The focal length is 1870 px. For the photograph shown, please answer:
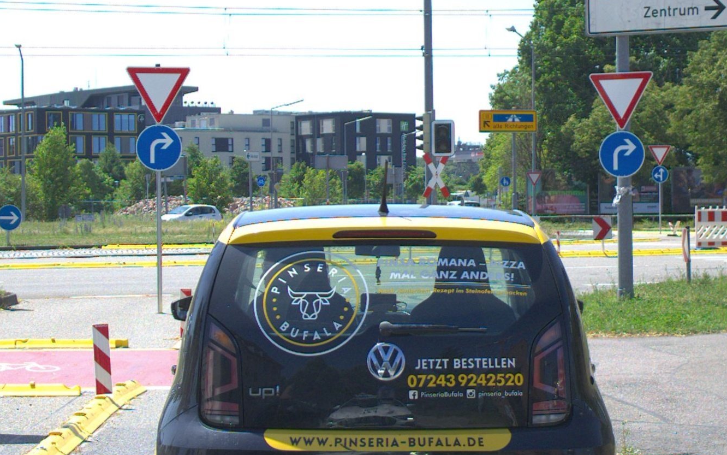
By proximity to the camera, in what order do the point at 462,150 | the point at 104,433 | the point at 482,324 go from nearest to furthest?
the point at 482,324, the point at 104,433, the point at 462,150

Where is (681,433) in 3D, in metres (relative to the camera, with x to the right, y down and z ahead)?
(1.90, 1.23, 11.20)

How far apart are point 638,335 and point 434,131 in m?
31.1

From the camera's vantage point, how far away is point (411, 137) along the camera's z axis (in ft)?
170

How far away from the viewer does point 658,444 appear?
1094 centimetres

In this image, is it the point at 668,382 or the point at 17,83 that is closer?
the point at 17,83

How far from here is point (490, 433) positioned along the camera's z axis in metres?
6.12

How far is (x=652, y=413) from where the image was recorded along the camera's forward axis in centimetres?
1232

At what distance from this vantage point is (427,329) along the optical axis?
6.73 m

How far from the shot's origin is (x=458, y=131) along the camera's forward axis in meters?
51.8

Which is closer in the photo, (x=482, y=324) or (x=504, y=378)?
(x=504, y=378)

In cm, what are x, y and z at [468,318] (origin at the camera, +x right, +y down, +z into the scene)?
(38, 33, 679)

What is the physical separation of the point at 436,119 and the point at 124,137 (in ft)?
91.6

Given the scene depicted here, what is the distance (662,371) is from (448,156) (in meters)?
44.9

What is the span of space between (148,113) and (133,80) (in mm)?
468

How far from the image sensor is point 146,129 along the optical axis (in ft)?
81.0

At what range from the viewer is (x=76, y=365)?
16890mm

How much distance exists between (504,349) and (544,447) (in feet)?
1.16

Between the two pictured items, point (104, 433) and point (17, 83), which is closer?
point (104, 433)

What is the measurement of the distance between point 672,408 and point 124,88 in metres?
13.6

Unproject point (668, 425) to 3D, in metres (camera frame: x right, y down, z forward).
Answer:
(1.91, 1.23, 11.71)

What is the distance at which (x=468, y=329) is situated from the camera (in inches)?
264

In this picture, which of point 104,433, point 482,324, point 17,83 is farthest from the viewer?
point 17,83
